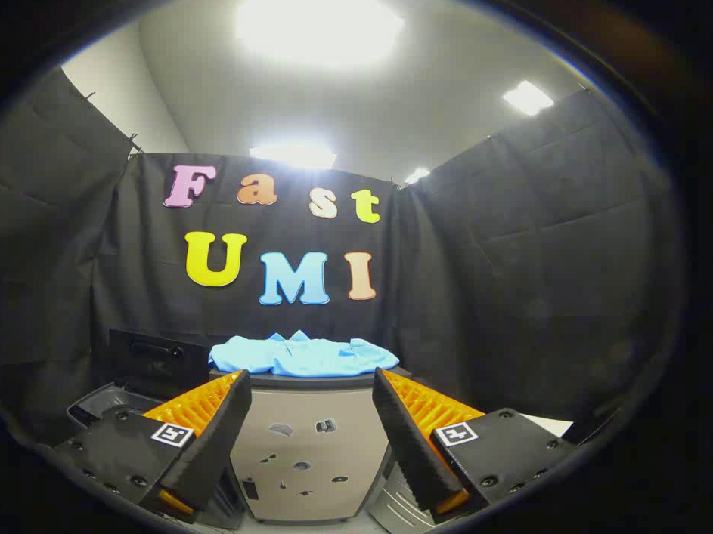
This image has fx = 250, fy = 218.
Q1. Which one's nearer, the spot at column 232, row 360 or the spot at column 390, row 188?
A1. spot at column 232, row 360

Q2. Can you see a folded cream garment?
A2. no

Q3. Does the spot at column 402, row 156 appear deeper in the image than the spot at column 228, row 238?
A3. yes

